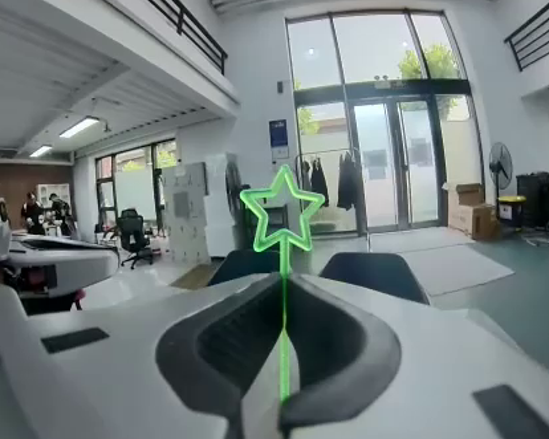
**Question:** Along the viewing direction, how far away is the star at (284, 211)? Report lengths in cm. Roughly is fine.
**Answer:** ~311cm.

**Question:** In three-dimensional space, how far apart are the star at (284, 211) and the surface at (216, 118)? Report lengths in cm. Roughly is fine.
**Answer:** ~206cm.

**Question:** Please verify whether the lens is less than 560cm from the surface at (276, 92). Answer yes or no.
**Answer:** Yes.

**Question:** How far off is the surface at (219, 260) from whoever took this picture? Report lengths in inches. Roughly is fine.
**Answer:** ~132in.

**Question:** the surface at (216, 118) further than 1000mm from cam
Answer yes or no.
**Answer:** Yes.

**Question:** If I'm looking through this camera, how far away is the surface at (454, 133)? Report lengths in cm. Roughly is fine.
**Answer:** ~260cm.

